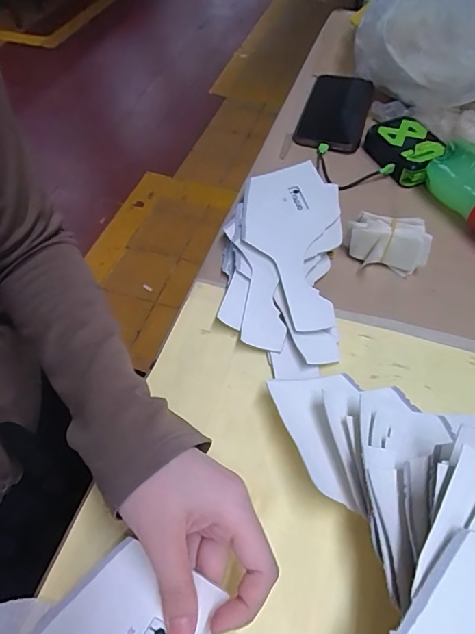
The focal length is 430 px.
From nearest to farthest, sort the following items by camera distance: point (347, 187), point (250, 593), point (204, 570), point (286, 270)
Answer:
1. point (250, 593)
2. point (204, 570)
3. point (286, 270)
4. point (347, 187)

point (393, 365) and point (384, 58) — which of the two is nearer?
point (393, 365)

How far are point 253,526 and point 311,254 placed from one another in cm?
23.9

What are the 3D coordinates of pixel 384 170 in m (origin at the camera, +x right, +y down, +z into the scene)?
(0.166, -0.165, 0.481)

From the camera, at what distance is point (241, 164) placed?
67.82 inches

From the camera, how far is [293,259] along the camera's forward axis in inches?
15.13

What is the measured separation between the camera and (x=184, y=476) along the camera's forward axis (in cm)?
24.0

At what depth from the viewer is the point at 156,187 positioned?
60.67 inches

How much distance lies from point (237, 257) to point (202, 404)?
0.139 metres

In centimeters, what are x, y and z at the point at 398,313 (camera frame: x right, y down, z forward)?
(14.5, -0.3, 38.3)

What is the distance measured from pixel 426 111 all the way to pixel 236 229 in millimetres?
300

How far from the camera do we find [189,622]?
226 millimetres

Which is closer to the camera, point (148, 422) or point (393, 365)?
point (148, 422)

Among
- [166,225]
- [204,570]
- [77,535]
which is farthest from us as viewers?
[166,225]

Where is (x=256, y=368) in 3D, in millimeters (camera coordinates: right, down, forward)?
(15, 41, 346)

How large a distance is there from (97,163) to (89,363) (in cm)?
195.2

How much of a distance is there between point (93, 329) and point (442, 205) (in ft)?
1.236

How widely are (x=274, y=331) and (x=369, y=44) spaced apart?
1.365ft

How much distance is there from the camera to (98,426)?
25.3 centimetres

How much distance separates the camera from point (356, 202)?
1.585ft

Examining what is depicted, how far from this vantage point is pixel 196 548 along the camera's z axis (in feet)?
0.817

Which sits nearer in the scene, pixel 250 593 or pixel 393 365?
pixel 250 593

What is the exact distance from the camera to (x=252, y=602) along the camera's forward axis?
8.58 inches
